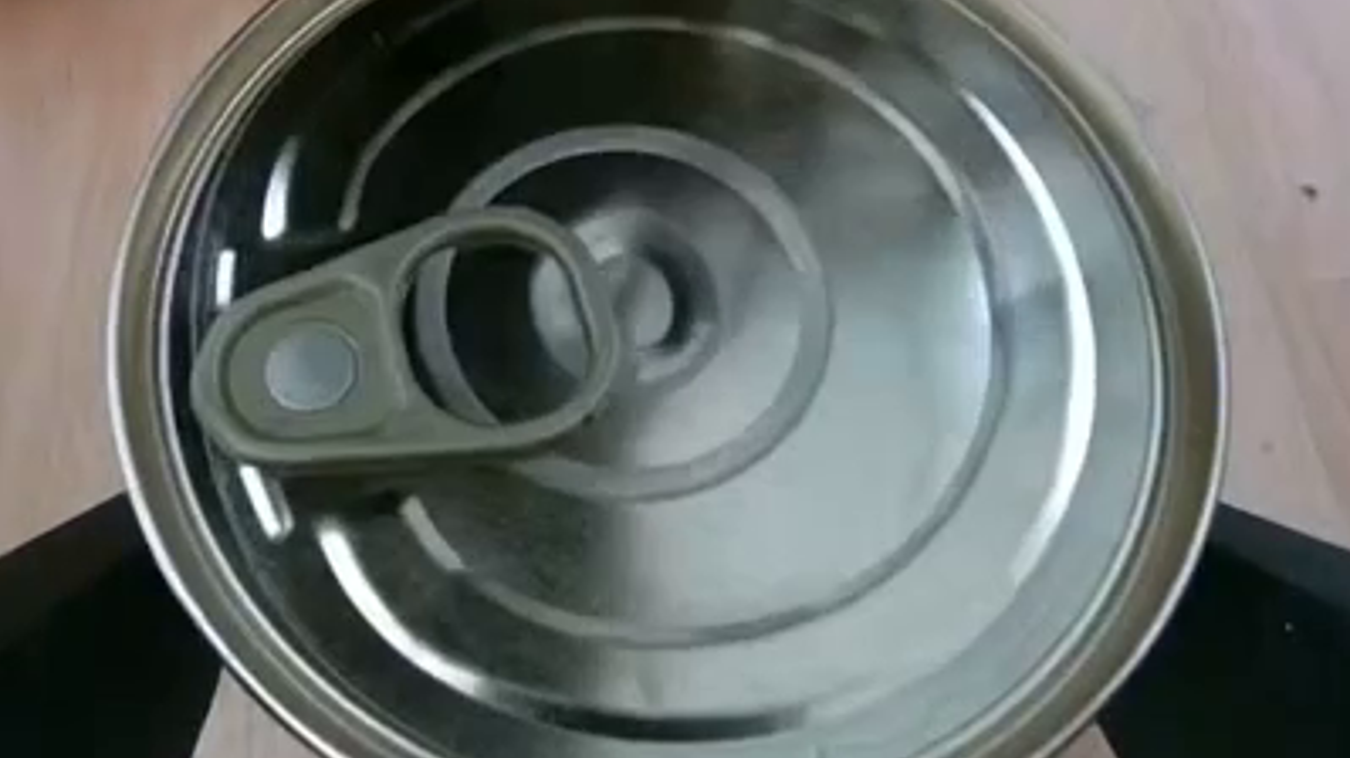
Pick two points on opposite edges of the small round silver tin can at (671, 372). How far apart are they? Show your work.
True size: about 8.3 cm
Edge pixels: (113, 372), (1223, 372)
Size in pixels = 1223 - 113 = 1110 px
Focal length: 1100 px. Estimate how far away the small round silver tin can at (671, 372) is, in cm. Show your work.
Depth = focal length * true size / size in pixels = 1100 * 8.3 / 1110 = 8.2 cm
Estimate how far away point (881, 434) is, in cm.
8.8
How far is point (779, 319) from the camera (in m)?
0.094
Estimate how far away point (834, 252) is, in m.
0.095
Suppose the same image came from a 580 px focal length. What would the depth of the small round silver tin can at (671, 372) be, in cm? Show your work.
Depth = focal length * true size / size in pixels = 580 * 8.3 / 1110 = 4.3 cm
